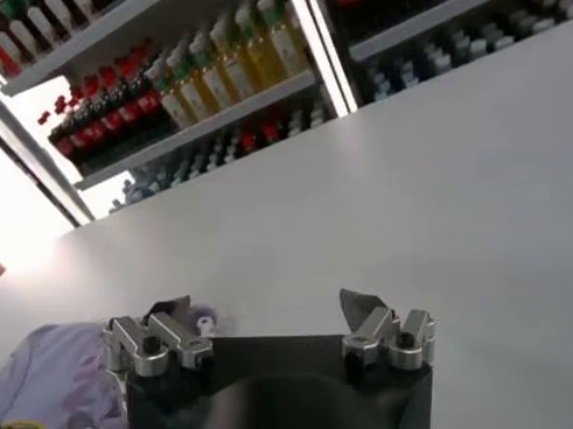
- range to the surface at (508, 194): 12.3 inches.
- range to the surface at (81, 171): 50.3 inches.
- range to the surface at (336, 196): 16.1 inches.
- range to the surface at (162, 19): 50.9 inches.
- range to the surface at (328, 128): 20.9 inches.
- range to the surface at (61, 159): 79.1 inches.
